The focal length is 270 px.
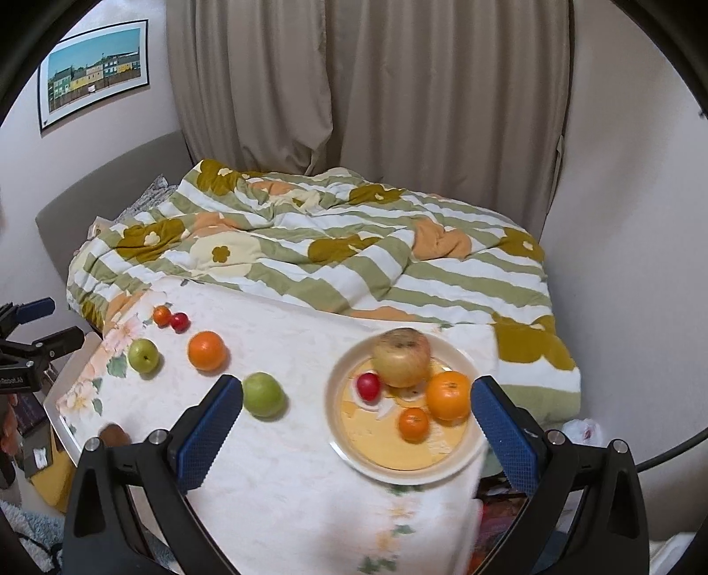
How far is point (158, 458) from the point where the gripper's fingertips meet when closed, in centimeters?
9.6

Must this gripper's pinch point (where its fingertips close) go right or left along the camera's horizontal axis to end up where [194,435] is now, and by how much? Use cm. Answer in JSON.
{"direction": "left", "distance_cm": 5.1}

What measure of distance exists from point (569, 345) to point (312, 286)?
0.87 meters

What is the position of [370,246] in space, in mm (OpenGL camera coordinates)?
(47, 172, -824)

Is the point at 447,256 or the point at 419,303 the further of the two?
the point at 447,256

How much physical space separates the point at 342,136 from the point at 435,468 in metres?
1.41

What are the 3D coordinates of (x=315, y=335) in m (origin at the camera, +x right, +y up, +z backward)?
(-0.057, -0.048, -0.390)

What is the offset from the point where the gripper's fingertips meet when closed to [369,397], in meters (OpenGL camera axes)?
(0.016, -0.073, -0.170)

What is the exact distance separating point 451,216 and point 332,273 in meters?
0.65

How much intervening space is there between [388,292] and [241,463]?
0.57 metres

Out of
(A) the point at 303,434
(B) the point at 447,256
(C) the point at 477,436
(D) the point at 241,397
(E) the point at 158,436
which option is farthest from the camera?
(B) the point at 447,256

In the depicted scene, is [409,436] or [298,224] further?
[298,224]

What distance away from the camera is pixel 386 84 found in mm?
974

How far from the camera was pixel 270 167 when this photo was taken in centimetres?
132.7

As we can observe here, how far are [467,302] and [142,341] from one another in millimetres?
717

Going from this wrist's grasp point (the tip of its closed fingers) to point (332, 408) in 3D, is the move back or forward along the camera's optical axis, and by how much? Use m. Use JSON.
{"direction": "forward", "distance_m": 0.167}

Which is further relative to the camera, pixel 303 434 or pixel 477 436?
pixel 303 434

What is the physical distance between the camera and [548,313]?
0.61m

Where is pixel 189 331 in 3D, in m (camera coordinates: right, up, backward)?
(-0.274, -0.048, -0.389)

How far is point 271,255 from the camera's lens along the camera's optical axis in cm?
81.8

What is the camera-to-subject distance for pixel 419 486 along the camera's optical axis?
0.783 feet

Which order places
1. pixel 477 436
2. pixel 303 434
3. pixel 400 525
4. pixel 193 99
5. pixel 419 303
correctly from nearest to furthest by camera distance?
pixel 400 525
pixel 477 436
pixel 303 434
pixel 419 303
pixel 193 99

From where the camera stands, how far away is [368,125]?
1.13 metres

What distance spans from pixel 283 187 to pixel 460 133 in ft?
2.83

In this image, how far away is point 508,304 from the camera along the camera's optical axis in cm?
67.8

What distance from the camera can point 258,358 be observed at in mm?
358

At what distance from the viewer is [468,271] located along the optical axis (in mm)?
787
